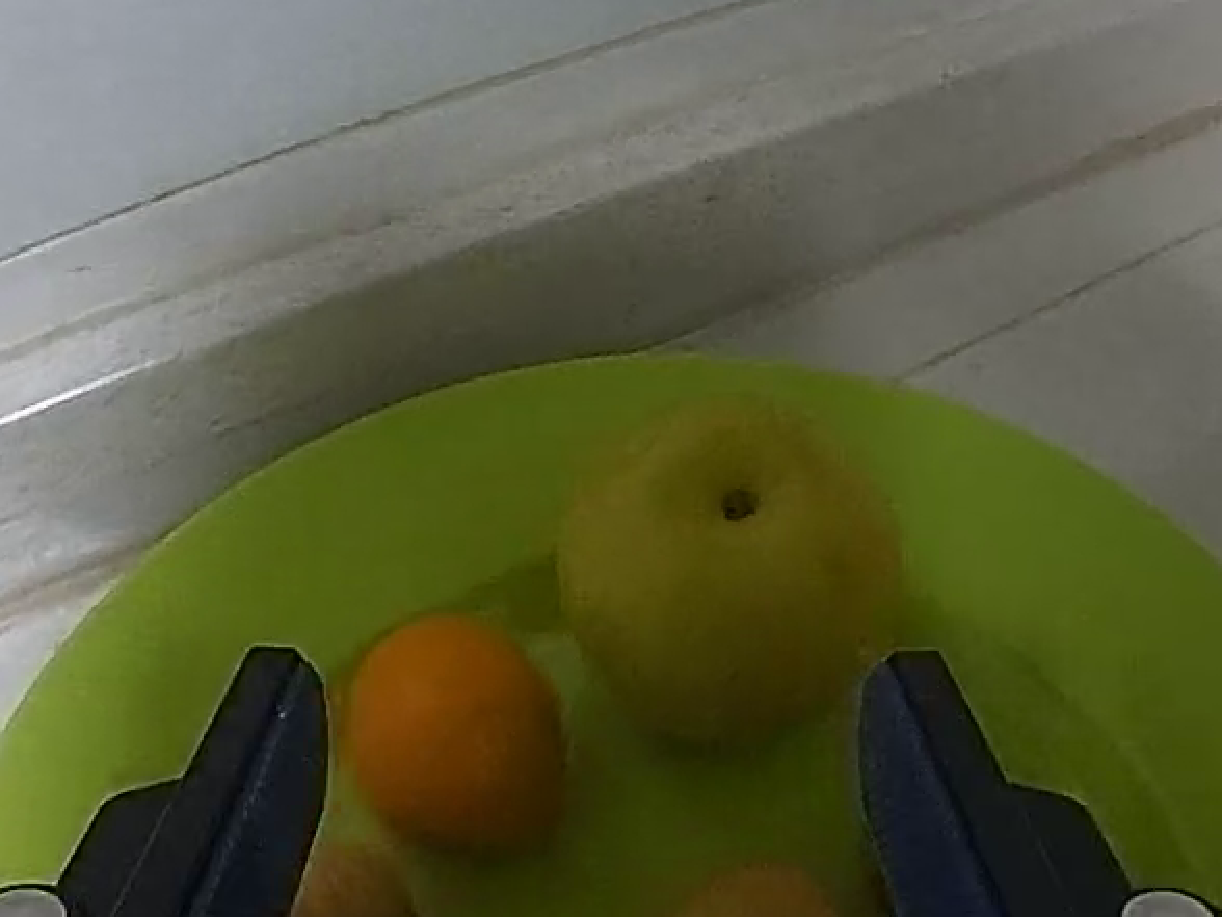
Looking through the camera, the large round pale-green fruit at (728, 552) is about 16 cm away.
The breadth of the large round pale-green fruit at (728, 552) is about 4 cm.
